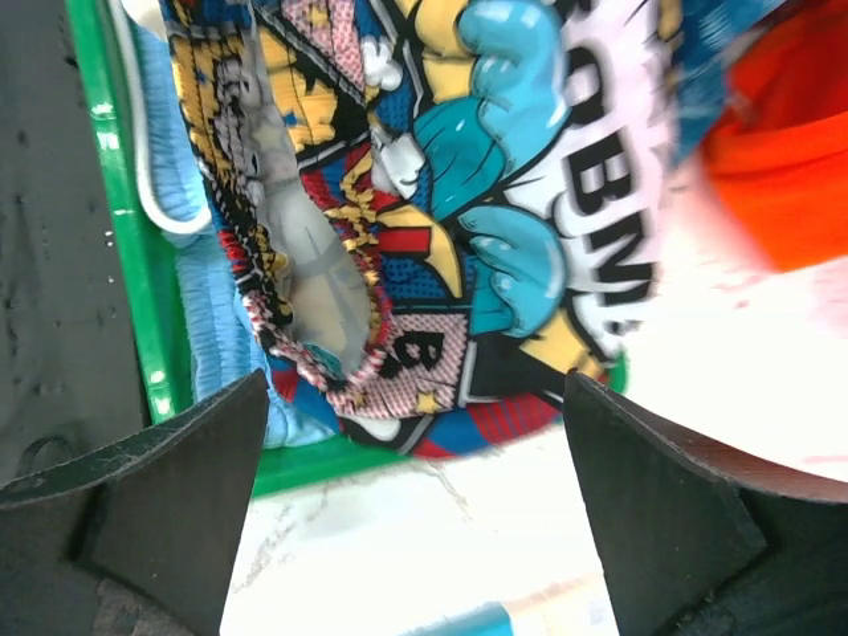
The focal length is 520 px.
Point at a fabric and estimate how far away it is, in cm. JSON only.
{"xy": [775, 153], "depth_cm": 27.2}
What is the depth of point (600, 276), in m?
0.235
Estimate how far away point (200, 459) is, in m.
0.105
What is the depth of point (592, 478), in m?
0.128
